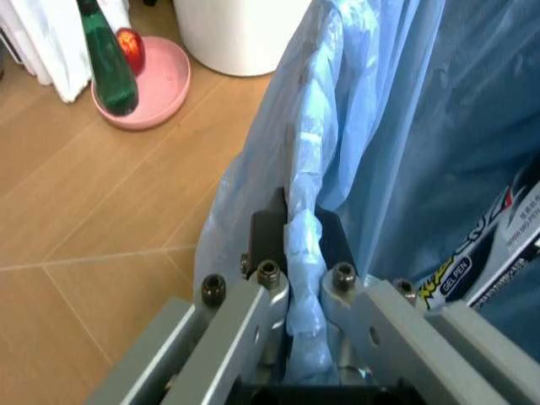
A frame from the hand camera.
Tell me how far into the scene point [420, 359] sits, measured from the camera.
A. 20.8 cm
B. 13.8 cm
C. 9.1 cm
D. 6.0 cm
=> D
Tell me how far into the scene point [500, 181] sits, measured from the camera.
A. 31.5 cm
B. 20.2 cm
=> B
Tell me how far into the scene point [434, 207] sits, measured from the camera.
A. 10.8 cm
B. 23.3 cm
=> B
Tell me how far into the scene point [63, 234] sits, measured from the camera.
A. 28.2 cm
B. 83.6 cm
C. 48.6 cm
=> C
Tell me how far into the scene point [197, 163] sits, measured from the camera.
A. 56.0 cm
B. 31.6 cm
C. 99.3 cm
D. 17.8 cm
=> A
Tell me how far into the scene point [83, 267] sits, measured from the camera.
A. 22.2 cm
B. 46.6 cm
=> B
